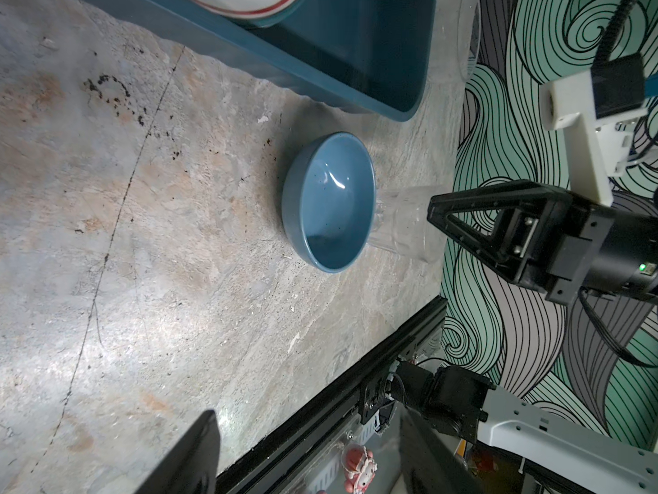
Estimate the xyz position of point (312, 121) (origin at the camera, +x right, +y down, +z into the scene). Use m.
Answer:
(-0.017, -0.111, 0.290)

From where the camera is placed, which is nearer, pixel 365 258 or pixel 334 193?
pixel 334 193

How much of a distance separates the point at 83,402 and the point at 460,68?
0.699 m

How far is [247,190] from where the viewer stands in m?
0.240

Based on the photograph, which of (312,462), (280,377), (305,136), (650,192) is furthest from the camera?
(650,192)

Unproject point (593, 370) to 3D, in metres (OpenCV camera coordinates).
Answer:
(0.526, 0.231, 0.638)

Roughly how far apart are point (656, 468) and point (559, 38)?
0.644 m

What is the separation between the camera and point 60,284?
0.497 ft

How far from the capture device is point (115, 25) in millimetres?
155

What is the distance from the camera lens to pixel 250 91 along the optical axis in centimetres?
22.8

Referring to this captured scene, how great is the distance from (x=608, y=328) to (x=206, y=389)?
740 millimetres

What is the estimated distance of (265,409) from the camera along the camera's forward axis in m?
0.297

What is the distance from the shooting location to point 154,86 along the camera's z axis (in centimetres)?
17.5

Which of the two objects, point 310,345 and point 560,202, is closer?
point 560,202

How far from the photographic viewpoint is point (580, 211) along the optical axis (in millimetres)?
206

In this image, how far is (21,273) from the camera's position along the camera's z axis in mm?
139

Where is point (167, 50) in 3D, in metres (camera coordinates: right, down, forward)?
(-0.098, -0.111, 0.178)

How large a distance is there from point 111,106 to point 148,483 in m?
0.174

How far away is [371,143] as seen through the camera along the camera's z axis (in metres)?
0.381

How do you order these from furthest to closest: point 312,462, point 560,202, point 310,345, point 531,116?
point 531,116 > point 312,462 > point 310,345 > point 560,202

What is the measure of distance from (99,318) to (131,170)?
0.083 metres

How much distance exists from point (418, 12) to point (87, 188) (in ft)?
1.028

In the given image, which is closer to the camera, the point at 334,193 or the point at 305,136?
the point at 305,136
